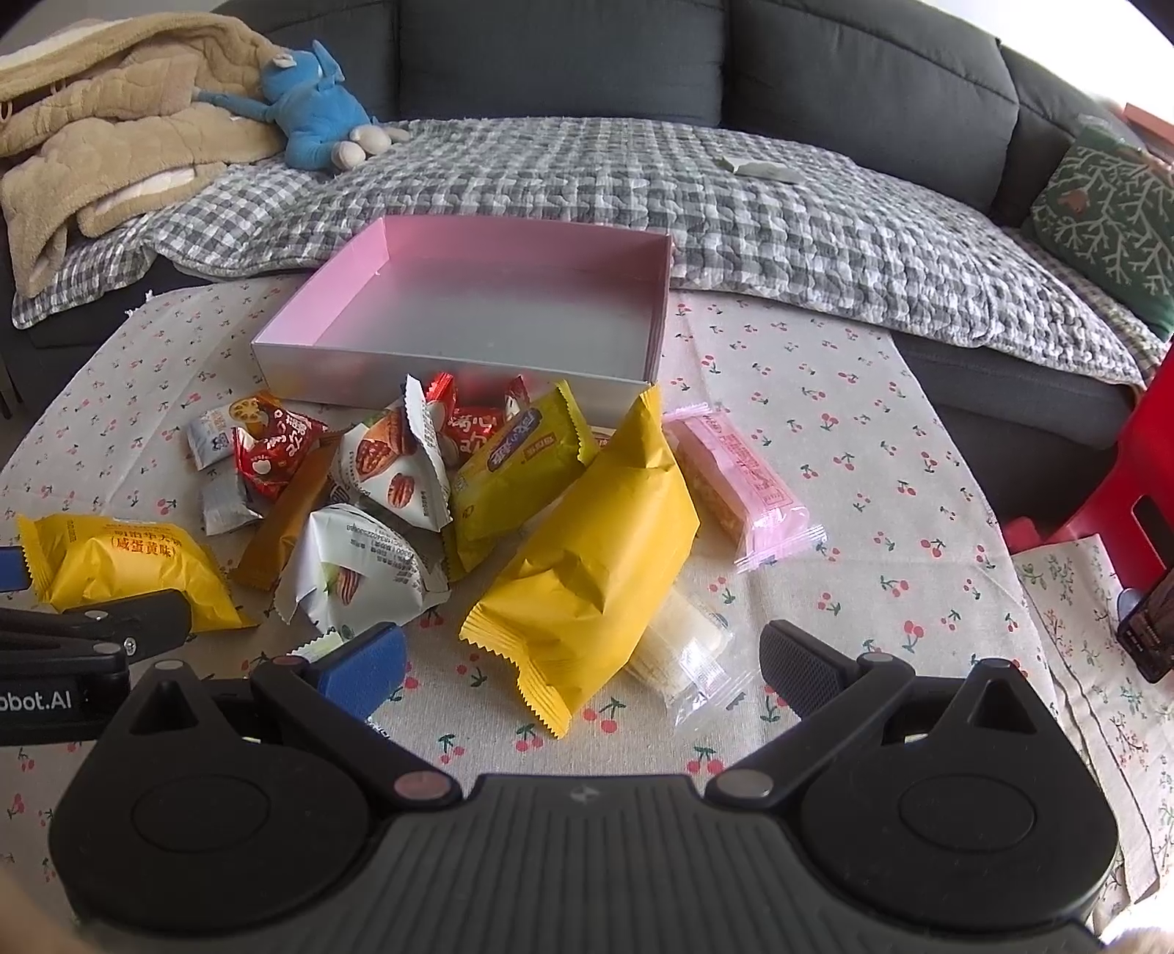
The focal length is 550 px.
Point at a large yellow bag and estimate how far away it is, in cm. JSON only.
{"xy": [595, 556], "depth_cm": 17.5}
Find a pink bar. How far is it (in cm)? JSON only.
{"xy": [734, 483], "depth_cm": 24.8}
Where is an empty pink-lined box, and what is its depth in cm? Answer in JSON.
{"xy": [469, 243], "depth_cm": 41.4}
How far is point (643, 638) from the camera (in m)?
0.204
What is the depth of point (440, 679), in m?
0.205
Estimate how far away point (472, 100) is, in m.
0.710
